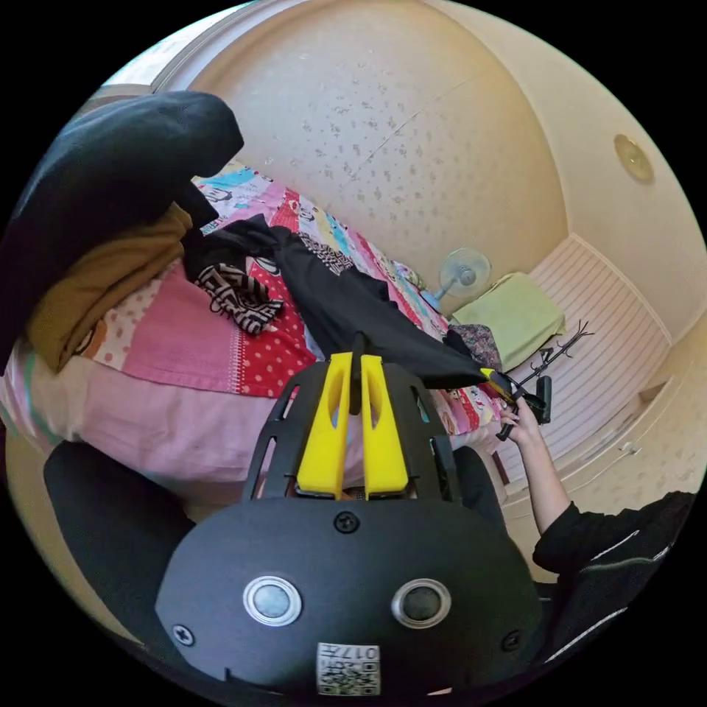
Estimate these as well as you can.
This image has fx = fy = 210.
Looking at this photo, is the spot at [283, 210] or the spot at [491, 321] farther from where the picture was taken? spot at [491, 321]
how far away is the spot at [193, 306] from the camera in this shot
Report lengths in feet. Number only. 0.7
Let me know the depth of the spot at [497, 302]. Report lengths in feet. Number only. 7.4
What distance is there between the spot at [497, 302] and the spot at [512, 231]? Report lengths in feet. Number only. 3.0
